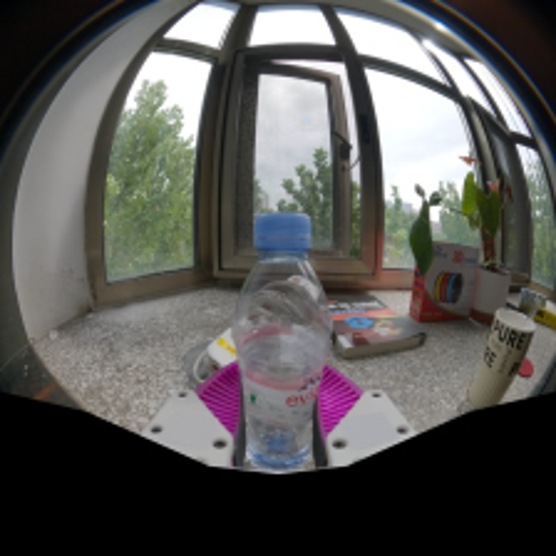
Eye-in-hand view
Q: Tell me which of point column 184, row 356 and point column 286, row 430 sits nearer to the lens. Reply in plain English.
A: It's point column 286, row 430.
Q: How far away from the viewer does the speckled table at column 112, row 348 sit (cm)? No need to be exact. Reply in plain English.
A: Around 32 cm.
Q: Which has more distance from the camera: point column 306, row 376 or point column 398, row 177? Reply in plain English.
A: Point column 398, row 177 is the farther one.
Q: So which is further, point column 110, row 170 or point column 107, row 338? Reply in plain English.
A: It's point column 110, row 170.
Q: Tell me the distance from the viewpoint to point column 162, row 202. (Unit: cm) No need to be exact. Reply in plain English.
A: It's about 65 cm away.
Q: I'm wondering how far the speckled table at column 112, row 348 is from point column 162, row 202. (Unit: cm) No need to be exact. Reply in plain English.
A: Best guess: 53 cm.
